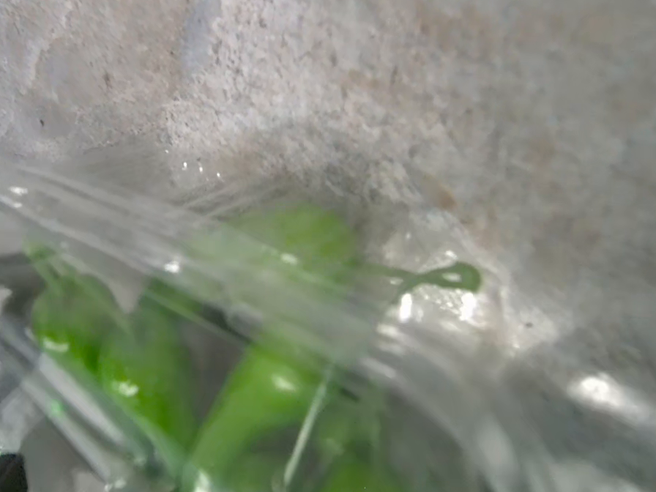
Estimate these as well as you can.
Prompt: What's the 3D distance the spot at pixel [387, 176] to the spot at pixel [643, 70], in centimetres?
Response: 4.5

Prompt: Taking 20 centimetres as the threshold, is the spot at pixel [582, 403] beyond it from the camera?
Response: No

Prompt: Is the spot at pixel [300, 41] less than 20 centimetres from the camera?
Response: Yes

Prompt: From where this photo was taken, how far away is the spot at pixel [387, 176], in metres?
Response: 0.106

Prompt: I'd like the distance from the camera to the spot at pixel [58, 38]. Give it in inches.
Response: 5.6

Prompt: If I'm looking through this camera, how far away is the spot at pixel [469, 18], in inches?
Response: 3.5

